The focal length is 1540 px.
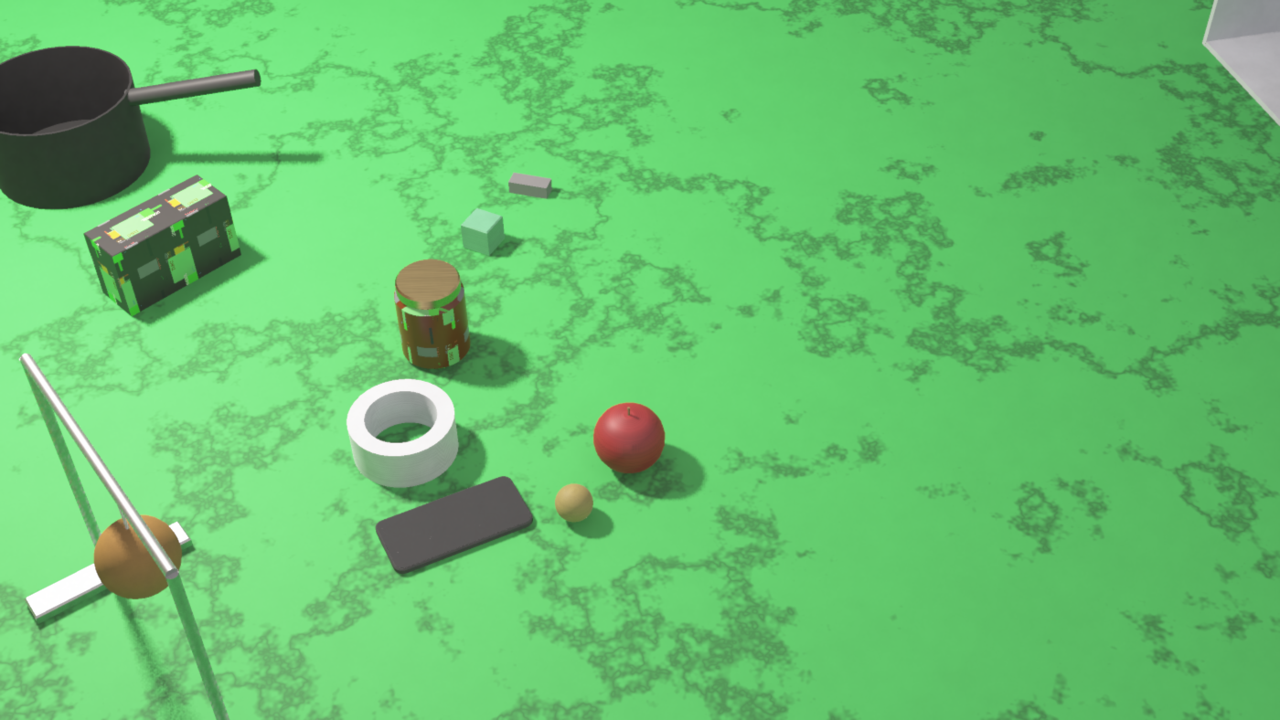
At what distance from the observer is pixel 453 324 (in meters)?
1.68

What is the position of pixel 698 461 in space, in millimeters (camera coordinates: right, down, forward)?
(62, 107, 1610)

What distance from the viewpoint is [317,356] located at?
1.73m

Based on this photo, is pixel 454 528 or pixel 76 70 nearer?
pixel 454 528

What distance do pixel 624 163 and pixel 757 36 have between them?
35.6cm

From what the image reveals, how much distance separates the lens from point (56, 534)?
1.55 metres

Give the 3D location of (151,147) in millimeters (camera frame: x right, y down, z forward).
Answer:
(-644, -280, 2023)

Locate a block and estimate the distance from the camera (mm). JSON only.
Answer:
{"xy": [529, 185], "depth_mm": 1929}

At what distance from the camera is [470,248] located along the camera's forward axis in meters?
1.86

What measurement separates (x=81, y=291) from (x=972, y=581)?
1075 mm

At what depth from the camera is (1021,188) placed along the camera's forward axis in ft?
6.37

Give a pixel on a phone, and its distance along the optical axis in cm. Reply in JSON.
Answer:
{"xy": [453, 524], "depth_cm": 154.0}

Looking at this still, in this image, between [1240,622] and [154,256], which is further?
[154,256]

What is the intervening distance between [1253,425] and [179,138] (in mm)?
1376

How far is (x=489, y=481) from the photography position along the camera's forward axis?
158.2 cm

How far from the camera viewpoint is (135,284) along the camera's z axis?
69.42 inches

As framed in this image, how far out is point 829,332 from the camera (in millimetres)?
1753

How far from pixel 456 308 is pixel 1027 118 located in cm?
85.6

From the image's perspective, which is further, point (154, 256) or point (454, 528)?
point (154, 256)
